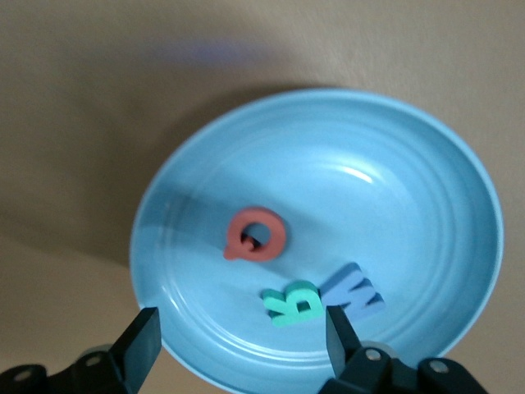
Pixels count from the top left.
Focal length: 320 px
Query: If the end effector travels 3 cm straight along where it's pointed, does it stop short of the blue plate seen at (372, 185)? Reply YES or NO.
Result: NO.
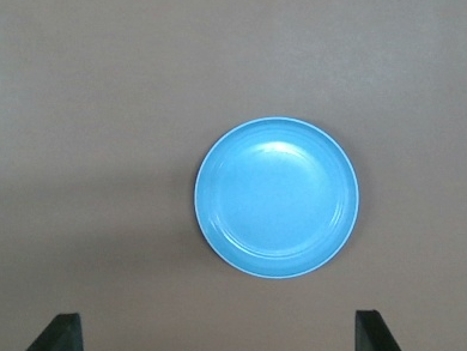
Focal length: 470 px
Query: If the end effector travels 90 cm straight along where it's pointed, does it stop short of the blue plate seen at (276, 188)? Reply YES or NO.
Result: NO.
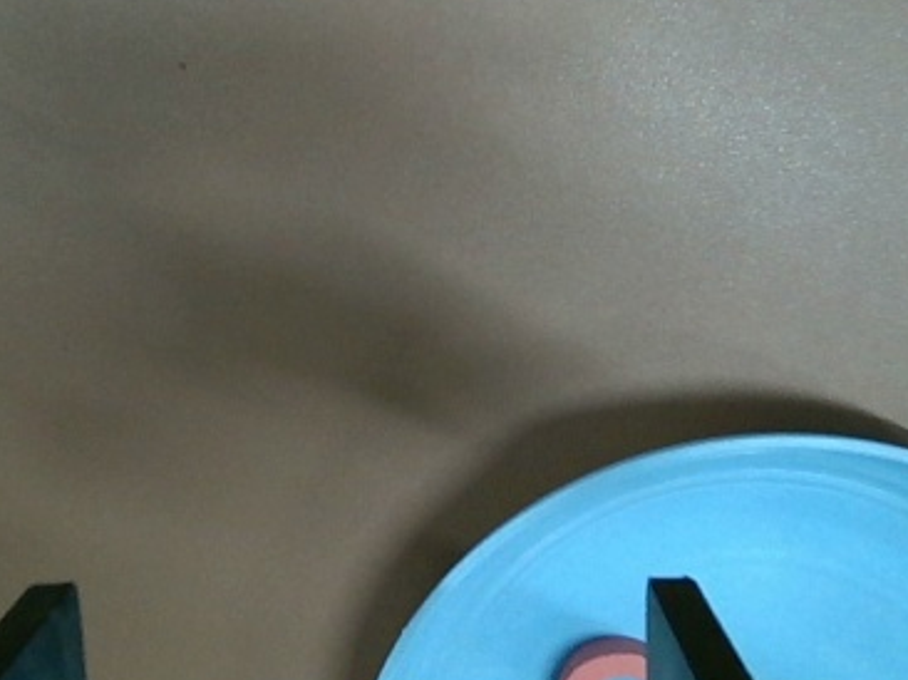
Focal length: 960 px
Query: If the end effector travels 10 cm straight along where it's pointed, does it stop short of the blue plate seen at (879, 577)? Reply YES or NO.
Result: NO.
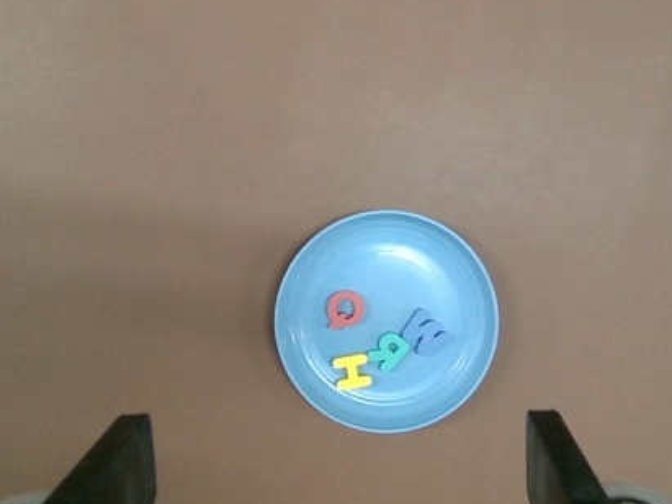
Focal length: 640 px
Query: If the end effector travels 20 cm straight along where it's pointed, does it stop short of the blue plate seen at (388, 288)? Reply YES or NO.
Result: YES.
